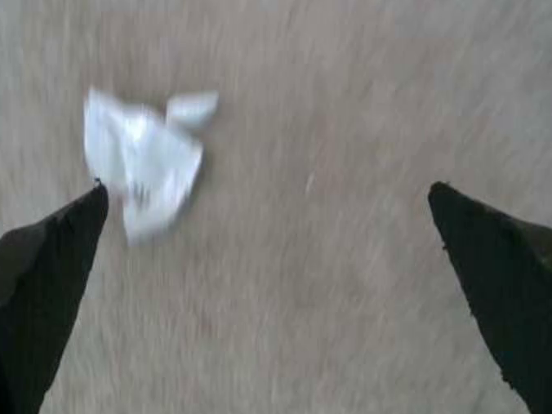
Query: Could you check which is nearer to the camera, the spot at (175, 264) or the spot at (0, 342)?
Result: the spot at (0, 342)
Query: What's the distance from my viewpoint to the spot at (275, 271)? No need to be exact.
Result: 10in
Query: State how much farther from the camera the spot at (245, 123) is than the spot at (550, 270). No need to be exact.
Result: 7in
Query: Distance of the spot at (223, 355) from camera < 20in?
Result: yes
